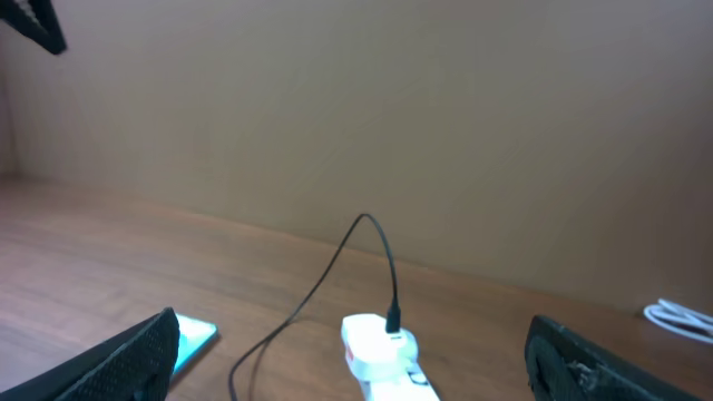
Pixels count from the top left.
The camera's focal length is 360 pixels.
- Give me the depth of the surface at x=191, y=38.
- ~67.6 centimetres.
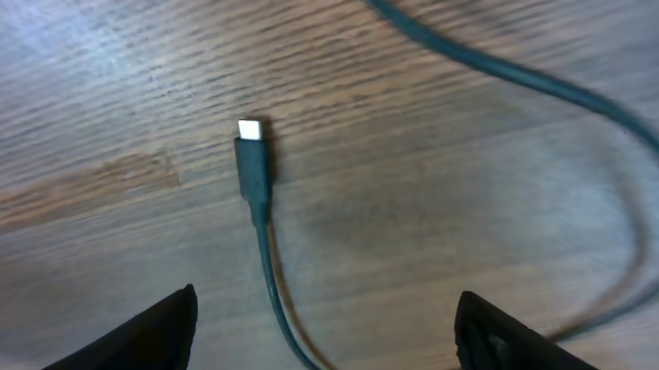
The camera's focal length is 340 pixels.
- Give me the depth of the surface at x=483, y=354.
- ~7.9 centimetres.
